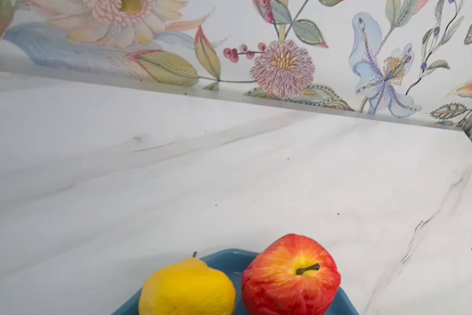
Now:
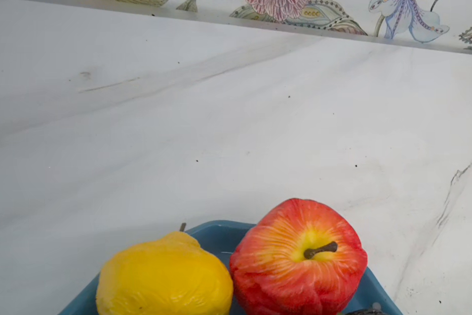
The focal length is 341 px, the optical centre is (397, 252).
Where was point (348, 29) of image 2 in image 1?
[338, 106]
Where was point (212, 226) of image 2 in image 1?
[229, 253]
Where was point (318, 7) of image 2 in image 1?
[315, 90]
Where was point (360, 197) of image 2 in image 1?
[340, 238]
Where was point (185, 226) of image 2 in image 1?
[198, 254]
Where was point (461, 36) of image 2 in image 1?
[432, 114]
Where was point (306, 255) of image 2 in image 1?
[297, 272]
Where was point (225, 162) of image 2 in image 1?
[236, 207]
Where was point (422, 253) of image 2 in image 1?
[387, 283]
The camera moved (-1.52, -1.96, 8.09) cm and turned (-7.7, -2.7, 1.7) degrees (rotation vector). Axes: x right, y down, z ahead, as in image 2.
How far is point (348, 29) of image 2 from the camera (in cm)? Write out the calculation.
In image 1: (338, 106)
Lens distortion: small, but non-square pixels can throw off triangulation
Depth by eye ≈ 47.3 cm
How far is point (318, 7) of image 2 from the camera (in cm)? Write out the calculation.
In image 1: (315, 90)
Lens distortion: small, but non-square pixels can throw off triangulation
Depth by eye ≈ 42.6 cm
